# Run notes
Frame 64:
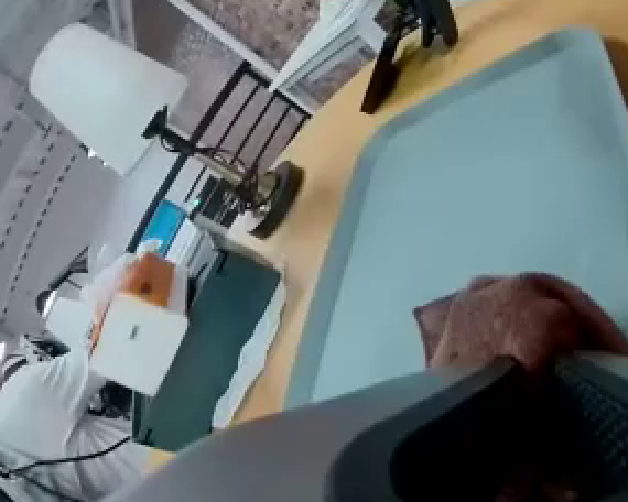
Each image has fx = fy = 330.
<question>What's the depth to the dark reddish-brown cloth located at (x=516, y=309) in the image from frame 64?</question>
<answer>approximately 10.0 cm</answer>
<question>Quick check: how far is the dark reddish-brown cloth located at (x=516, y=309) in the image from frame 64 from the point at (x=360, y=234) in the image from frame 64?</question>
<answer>approximately 19.9 cm</answer>
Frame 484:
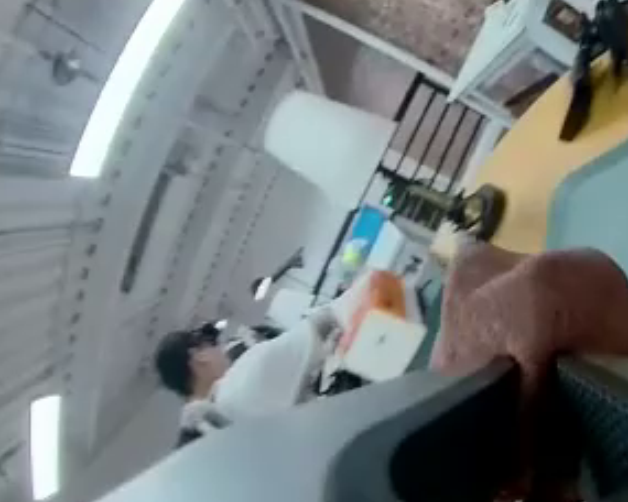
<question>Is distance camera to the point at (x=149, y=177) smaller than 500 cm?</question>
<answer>yes</answer>
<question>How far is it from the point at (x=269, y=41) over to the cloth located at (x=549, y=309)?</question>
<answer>approximately 436.3 cm</answer>
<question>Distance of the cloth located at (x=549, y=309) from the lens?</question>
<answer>approximately 7.8 cm</answer>
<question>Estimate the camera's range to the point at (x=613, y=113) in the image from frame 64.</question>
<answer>approximately 12.2 cm</answer>
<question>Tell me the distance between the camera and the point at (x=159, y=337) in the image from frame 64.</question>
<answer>approximately 32.7 cm</answer>
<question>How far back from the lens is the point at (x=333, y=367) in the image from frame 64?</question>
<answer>approximately 25.2 cm</answer>
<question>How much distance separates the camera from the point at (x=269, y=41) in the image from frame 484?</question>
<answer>approximately 359.6 cm</answer>
